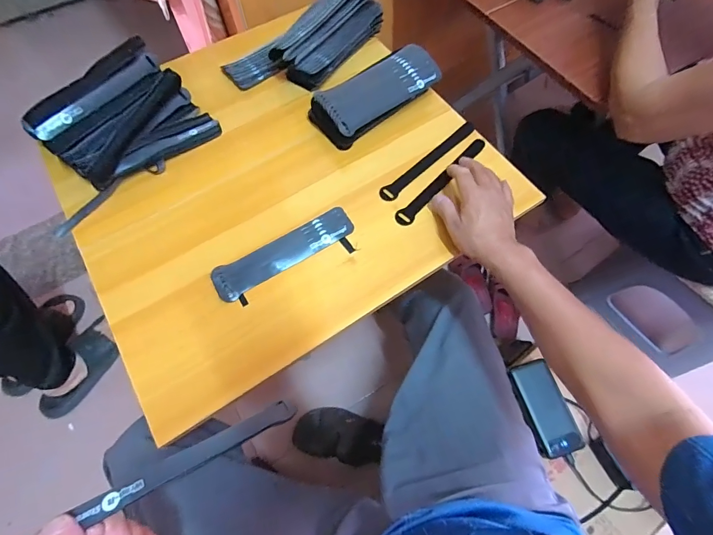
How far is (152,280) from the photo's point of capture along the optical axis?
1.635 ft

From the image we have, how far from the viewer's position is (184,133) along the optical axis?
59.1cm

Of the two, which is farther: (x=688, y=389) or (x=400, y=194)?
(x=688, y=389)

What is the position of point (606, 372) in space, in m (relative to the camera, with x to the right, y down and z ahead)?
(0.239, 0.100, 0.363)

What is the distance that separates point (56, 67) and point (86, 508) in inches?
83.25

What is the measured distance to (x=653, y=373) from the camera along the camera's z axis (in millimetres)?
346

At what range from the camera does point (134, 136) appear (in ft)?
1.808

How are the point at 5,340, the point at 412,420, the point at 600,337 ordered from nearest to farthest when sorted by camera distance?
the point at 600,337 < the point at 412,420 < the point at 5,340

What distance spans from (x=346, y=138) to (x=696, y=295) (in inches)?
27.92

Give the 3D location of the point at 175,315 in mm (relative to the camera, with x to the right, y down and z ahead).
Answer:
(-227, 60, 476)

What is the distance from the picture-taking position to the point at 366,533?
468 mm

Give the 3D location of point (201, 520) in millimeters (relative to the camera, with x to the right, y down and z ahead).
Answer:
(-176, 287, 431)

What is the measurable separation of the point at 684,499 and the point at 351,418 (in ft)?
2.108

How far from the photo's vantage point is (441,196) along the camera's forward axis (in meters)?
0.531

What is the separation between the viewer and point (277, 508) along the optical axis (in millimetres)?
465

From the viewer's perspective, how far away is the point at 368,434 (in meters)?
0.801

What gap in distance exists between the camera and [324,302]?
505mm

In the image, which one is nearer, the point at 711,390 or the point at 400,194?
the point at 400,194

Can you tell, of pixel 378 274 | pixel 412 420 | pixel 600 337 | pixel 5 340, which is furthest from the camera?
pixel 5 340

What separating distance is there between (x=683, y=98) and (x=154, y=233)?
2.292 ft

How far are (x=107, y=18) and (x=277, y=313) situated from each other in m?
1.844

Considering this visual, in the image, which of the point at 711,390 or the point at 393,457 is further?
the point at 711,390

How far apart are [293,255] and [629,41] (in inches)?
23.60
